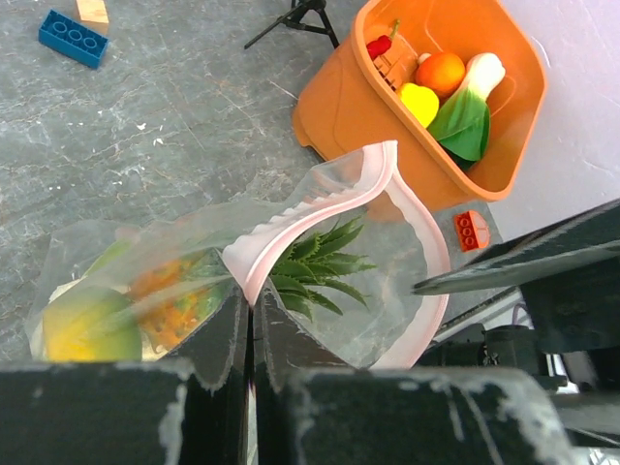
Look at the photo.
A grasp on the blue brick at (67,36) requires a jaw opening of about 38 millimetres.
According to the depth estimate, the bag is 241 millimetres from the camera.
